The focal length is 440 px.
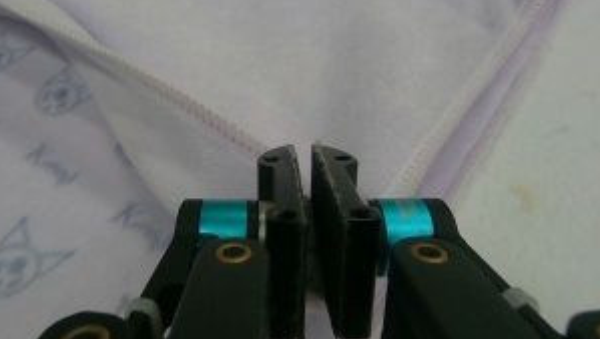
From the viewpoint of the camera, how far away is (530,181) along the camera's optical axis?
149 mm

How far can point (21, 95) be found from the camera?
0.18 m

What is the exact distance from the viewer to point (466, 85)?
16.9 cm

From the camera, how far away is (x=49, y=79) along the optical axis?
18.6 centimetres

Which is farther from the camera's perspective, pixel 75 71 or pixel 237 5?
pixel 237 5

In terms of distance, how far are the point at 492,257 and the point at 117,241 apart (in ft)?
0.37

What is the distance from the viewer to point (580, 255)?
0.13 meters

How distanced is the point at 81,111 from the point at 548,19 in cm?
20.0

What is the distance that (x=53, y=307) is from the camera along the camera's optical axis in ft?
0.42

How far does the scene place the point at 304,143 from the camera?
0.15 m

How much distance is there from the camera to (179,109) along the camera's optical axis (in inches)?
6.25

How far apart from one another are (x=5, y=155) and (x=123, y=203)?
2.47 inches

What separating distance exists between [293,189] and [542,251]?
8.7cm

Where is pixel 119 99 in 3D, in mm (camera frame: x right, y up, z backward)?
(-73, 28, -170)

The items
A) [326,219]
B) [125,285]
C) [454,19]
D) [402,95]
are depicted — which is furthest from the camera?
[454,19]

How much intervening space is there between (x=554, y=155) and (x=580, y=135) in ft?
0.04

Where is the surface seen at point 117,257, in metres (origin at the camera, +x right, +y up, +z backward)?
(-0.055, -0.026, -0.126)

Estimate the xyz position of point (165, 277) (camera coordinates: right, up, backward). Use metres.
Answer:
(-0.021, -0.017, -0.068)

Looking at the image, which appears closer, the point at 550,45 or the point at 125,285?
the point at 125,285

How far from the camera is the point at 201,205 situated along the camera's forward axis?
0.282 ft

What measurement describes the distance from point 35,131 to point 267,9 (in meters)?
0.12

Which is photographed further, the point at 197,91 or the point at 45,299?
the point at 197,91

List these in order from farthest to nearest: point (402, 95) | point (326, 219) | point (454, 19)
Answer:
point (454, 19)
point (402, 95)
point (326, 219)
